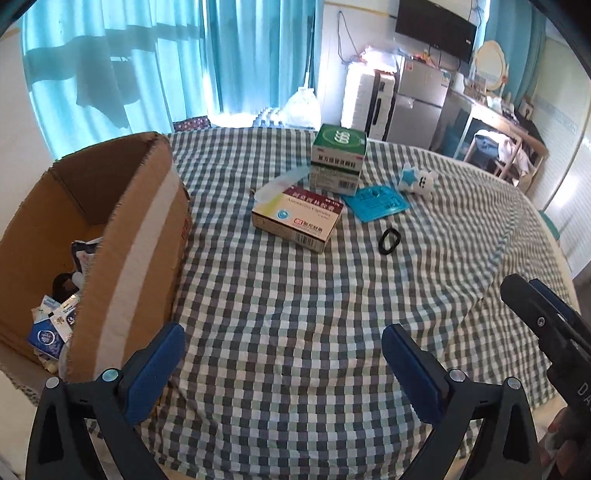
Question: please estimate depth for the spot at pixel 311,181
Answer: 36.7 cm.

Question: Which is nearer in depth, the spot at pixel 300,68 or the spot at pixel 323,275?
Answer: The spot at pixel 323,275.

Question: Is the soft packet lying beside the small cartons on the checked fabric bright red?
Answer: No, it is blue.

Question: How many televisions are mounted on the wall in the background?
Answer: There is one television mounted on the wall.

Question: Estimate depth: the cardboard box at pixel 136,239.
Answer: 16.6 cm.

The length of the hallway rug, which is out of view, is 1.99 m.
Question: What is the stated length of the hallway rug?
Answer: The stated length of the hallway rug is 1.99 m.

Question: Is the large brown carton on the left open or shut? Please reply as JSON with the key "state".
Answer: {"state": "open"}

